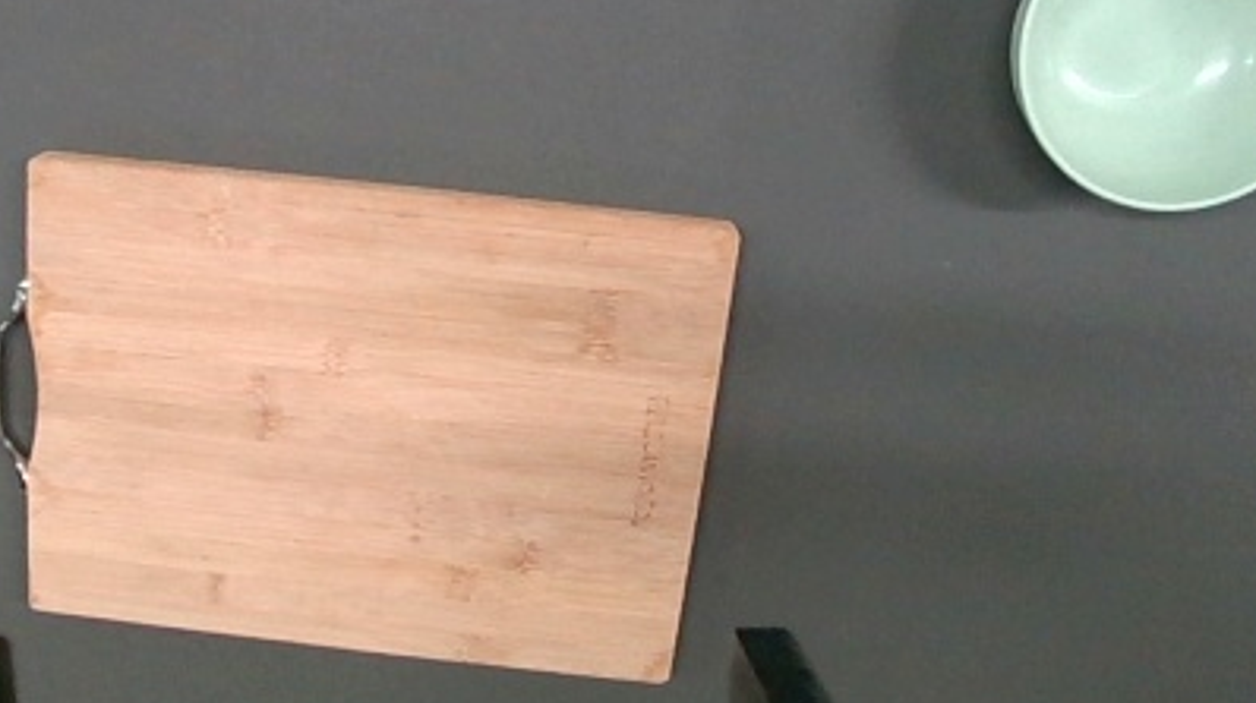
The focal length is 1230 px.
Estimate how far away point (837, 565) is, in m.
0.60
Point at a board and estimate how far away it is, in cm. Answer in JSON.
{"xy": [364, 417], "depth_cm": 58.6}
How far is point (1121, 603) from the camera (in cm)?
59.9
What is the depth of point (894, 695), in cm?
61.8
